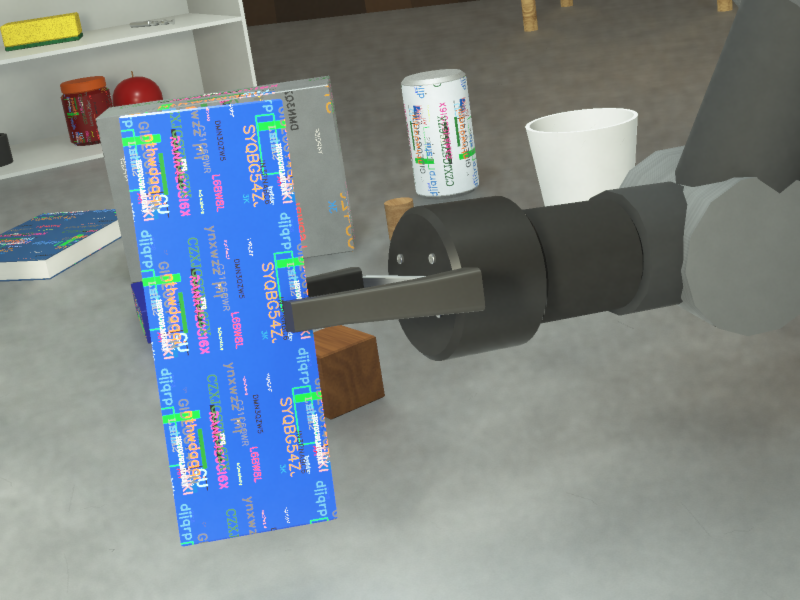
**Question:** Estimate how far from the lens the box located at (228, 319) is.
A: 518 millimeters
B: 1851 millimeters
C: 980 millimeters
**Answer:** A

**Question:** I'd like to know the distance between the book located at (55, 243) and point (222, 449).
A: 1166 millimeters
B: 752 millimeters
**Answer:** B

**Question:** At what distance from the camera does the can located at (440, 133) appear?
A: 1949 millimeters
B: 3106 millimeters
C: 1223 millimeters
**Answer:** C

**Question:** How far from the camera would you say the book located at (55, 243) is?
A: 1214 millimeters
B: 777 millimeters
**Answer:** A

